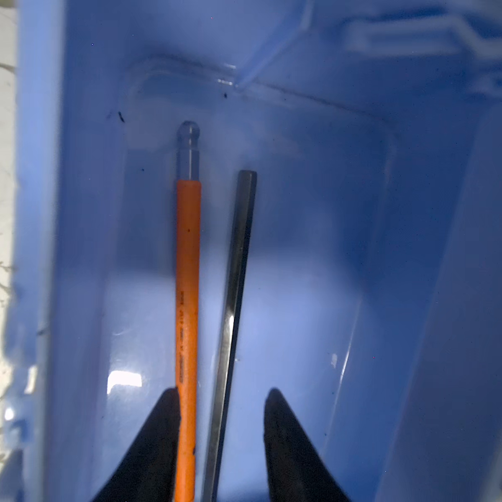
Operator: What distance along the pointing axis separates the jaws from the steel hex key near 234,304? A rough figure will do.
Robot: 5 centimetres
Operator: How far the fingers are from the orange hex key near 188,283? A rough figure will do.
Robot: 5 centimetres
